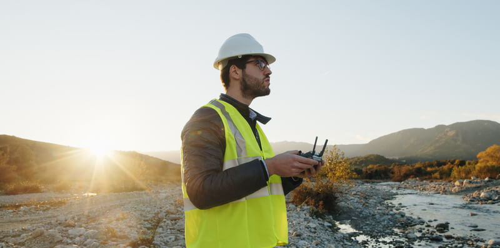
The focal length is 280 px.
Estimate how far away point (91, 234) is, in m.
6.94
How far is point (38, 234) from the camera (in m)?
6.77
